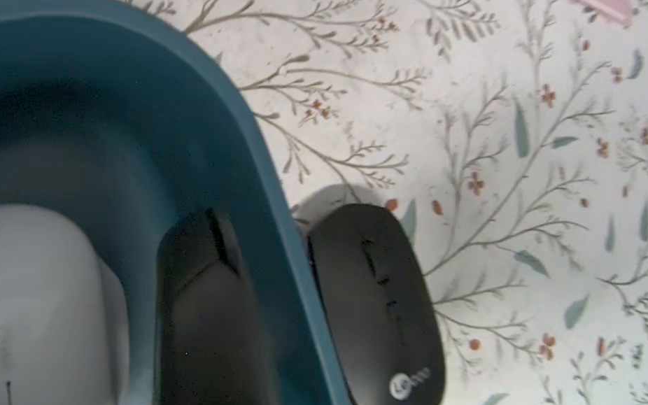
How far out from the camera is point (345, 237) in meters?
0.192

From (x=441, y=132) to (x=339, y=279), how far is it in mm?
113

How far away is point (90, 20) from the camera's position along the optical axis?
9.5cm

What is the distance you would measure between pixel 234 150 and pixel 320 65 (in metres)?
0.108

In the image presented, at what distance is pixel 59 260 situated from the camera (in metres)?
0.121

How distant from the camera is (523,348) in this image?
295 millimetres

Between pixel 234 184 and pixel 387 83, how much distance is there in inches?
5.36

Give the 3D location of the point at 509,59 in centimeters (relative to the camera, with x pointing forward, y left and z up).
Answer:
(30.1, -10.2, 7.9)

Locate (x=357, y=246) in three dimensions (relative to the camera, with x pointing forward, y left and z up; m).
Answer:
(0.194, -0.011, -0.016)

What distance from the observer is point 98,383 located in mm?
126

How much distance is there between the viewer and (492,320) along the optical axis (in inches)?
11.07

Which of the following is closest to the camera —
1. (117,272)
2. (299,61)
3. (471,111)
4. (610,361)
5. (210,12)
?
(117,272)

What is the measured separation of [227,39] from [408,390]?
14.8cm

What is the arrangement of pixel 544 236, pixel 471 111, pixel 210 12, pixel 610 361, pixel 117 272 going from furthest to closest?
pixel 610 361, pixel 544 236, pixel 471 111, pixel 210 12, pixel 117 272

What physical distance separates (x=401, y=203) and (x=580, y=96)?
170 millimetres

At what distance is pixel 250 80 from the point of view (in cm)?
19.3

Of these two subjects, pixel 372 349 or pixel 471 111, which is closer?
pixel 372 349

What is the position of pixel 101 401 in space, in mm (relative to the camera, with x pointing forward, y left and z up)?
(126, 64, -54)

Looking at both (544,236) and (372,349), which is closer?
(372,349)

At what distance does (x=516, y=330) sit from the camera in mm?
292

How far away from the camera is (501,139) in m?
0.293

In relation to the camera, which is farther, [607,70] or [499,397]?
[607,70]

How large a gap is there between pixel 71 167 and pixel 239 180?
6.5 cm
